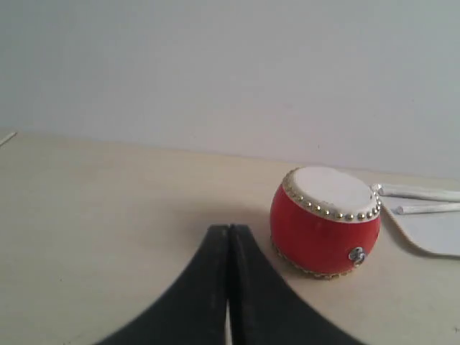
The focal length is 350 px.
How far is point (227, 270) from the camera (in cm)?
9.5
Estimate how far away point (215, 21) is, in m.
0.583
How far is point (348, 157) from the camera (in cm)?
70.8
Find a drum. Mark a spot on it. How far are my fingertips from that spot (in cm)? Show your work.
Where the fingertips would meet: at (233, 250), depth: about 12.0 cm
Drum: at (325, 212), depth: about 39.6 cm
Ahead = object depth - fingertip depth = 39.6 - 12.0 = 27.6 cm
Right of the fingertips: about 10.6 cm
Down from the fingertips: about 3.1 cm
Total distance = sqrt(ahead^2 + right^2 + down^2) = sqrt(27.6^2 + 10.6^2 + 3.1^2) = 29.7 cm
